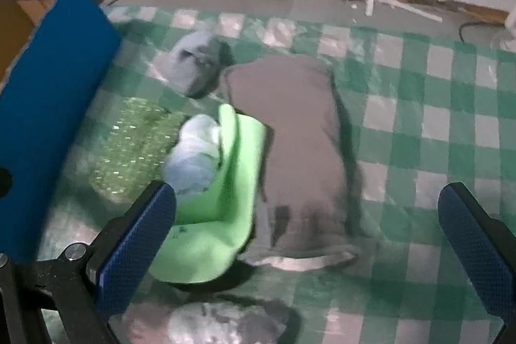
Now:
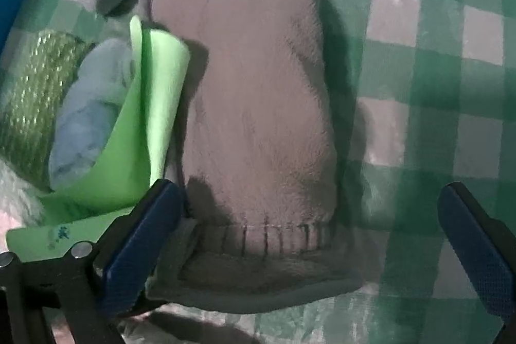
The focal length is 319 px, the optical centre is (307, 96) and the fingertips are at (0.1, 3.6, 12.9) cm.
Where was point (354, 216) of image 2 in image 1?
[355, 229]
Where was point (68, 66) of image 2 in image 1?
[163, 128]
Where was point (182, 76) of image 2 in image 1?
[263, 145]
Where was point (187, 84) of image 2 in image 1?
[265, 150]
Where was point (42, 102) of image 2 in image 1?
[140, 149]
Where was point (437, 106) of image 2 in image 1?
[405, 166]
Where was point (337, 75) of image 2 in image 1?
[346, 147]
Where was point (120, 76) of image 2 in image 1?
[211, 140]
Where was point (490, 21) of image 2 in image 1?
[441, 114]
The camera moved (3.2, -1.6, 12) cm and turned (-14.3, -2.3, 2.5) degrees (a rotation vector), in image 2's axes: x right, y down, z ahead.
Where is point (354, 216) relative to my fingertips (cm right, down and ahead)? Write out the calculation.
Same point in image 1: (355, 229)
Lens distortion: too large to triangulate
Depth ~ 15.5 cm
Right of the camera ~ 2.4 cm
Down from the camera ~ 6.2 cm
From the fingertips = (right, down, depth) - fingertips = (2.4, 6.2, 15.5) - (0.1, 3.6, 12.9) = (2.3, 2.6, 2.6) cm
Between the fingers? no
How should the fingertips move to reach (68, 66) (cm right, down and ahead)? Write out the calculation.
Same point in image 1: (163, 128)
Lens distortion: too large to triangulate
Depth ~ 17.2 cm
Right of the camera ~ -16.4 cm
Down from the camera ~ -2.1 cm
From the fingertips = (right, down, depth) - fingertips = (-16.4, -2.1, 17.2) - (0.1, 3.6, 12.9) = (-16.5, -5.7, 4.3) cm
Between the fingers? no
